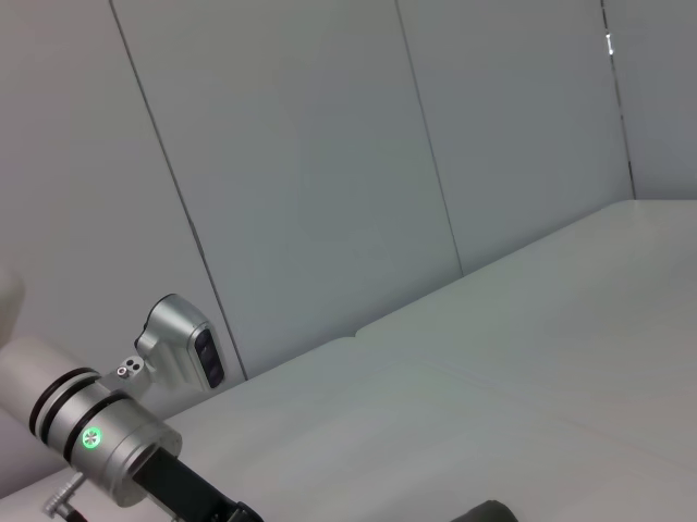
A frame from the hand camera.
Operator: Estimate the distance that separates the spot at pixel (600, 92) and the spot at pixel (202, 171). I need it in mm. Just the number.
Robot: 705
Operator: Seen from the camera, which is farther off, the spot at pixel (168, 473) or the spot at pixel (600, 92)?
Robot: spot at pixel (600, 92)
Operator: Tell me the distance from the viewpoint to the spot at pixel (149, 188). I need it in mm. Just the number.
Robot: 823
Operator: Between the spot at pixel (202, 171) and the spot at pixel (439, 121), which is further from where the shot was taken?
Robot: spot at pixel (439, 121)
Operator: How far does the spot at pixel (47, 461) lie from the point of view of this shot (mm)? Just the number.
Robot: 807
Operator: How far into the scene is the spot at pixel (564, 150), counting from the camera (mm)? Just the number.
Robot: 1130
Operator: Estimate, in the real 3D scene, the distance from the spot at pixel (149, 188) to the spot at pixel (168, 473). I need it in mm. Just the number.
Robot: 489
